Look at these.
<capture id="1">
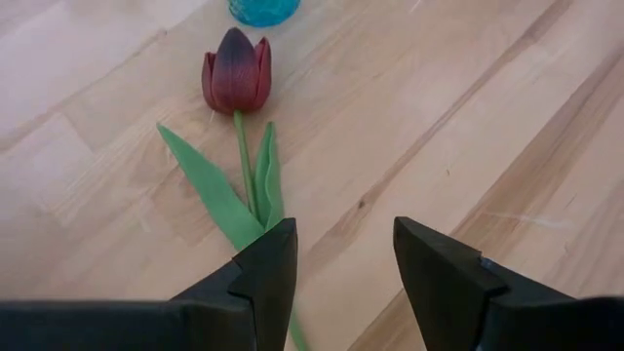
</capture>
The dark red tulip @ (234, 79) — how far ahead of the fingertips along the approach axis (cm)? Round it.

The dark red tulip @ (234, 79) is 9 centimeters ahead.

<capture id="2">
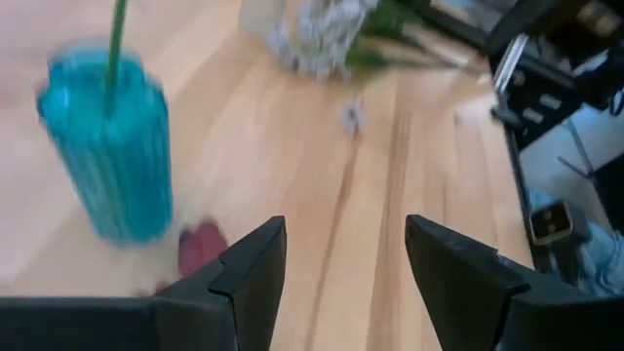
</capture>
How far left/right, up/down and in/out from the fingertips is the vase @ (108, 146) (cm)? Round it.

Estimate: 10 centimeters left, 2 centimeters up and 4 centimeters forward.

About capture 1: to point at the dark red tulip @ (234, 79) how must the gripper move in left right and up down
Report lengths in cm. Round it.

It needs 5 centimeters left and 5 centimeters up.

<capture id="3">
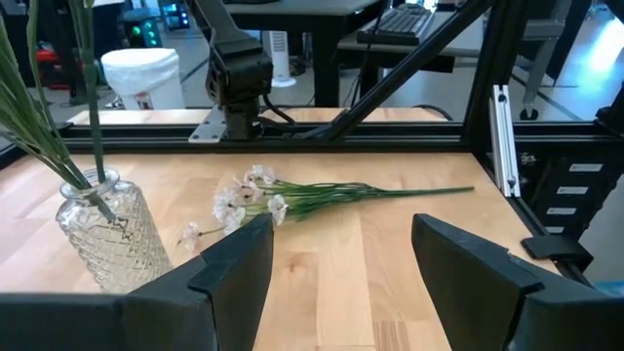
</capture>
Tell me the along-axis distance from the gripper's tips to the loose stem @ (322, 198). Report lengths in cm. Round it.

25 centimeters ahead.

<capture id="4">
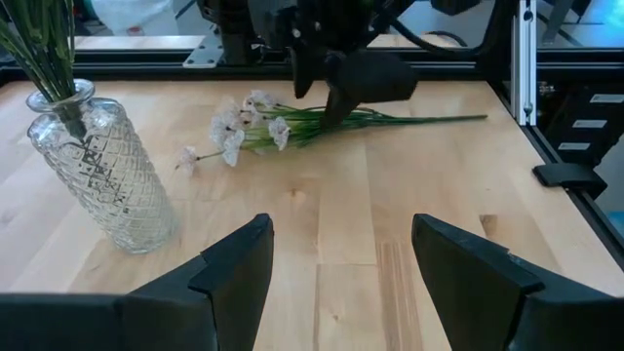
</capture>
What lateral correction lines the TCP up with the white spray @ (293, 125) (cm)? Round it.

Estimate: 3 centimeters left.

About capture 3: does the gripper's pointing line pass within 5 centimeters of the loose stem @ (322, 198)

no

